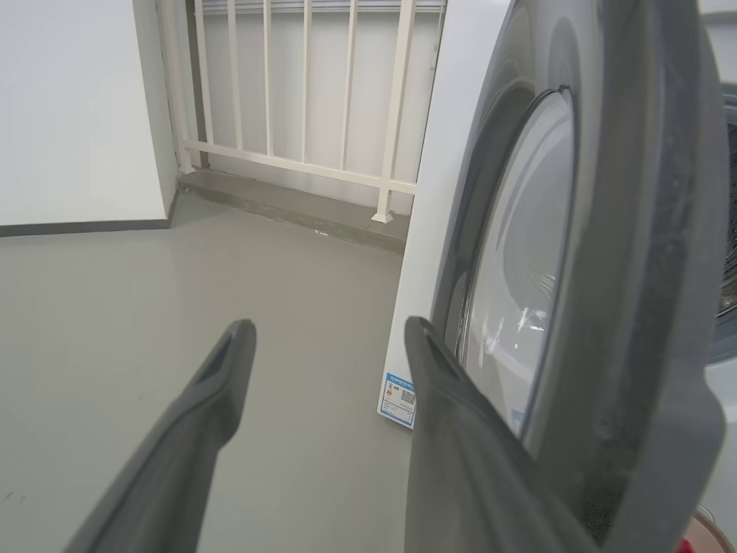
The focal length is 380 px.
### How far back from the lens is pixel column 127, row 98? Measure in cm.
Roughly 121.2 centimeters.

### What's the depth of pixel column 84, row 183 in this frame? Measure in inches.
It's roughly 50.0 inches from the lens.

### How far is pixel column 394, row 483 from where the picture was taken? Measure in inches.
Approximately 25.3 inches.

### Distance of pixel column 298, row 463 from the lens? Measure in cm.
65.1 centimeters or so.

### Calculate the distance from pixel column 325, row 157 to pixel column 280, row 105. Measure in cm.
About 26.7 centimeters.

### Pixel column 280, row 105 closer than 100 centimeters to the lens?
No.

